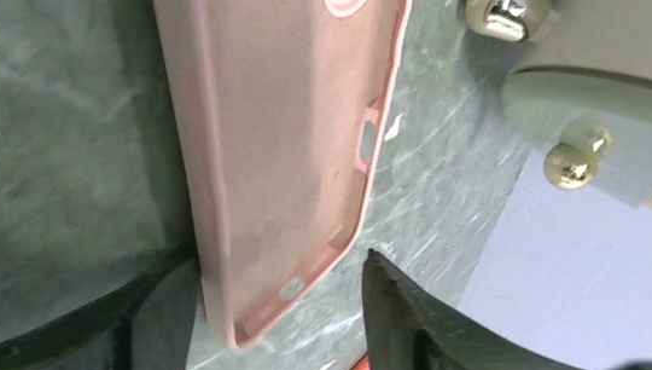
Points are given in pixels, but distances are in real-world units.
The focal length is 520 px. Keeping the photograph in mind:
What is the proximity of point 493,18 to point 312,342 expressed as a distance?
0.592 feet

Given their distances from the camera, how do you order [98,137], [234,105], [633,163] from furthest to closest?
[633,163]
[234,105]
[98,137]

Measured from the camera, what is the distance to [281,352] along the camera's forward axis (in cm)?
25.0

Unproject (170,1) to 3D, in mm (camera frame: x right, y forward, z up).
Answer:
(-29, 95, 34)

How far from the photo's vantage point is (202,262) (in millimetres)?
147

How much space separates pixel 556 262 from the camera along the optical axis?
0.532 metres

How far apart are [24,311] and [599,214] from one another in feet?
1.582

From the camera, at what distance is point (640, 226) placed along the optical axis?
46.2 centimetres

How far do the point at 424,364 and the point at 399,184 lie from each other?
0.602ft

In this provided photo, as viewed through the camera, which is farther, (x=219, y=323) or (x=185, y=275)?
(x=219, y=323)

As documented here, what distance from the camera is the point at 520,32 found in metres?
0.201

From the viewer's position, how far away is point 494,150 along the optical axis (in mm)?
378

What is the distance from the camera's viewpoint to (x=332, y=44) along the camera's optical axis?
0.145 m

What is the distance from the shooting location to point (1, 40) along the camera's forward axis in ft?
0.262

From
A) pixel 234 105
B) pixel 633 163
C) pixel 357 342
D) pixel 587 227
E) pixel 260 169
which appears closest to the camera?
pixel 234 105

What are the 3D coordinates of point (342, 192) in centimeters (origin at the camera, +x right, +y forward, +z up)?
(0.6, 19.6, -0.3)

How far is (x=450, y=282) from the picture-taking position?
522mm

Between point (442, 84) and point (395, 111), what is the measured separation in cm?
3.8

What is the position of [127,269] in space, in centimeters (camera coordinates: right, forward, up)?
(-5.1, 13.1, -2.2)

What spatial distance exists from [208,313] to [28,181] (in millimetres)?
83

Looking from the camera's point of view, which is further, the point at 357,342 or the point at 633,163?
the point at 357,342

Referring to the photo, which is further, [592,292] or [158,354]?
[592,292]

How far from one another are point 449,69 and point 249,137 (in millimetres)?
127
